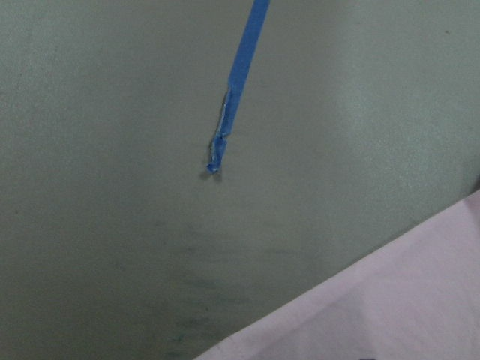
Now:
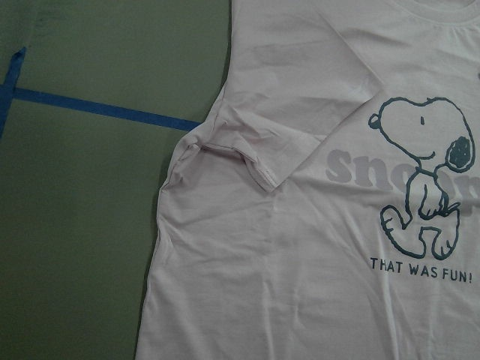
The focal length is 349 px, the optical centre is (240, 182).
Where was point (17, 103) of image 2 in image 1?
out of view
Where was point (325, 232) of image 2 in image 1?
out of view
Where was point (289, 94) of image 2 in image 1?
out of view
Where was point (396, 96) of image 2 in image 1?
out of view
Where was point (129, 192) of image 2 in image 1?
out of view
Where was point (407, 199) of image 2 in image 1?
out of view
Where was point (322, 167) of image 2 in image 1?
out of view
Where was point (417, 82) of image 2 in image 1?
out of view
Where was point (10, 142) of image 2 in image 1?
out of view
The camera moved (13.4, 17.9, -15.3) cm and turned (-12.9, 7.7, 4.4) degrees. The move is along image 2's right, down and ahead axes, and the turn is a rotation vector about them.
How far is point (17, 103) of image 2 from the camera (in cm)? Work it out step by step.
In image 1: out of view, so can't triangulate
Estimated depth ≈ 29.4 cm
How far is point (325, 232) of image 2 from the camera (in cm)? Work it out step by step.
In image 1: out of view, so can't triangulate
Estimated depth ≈ 32.5 cm
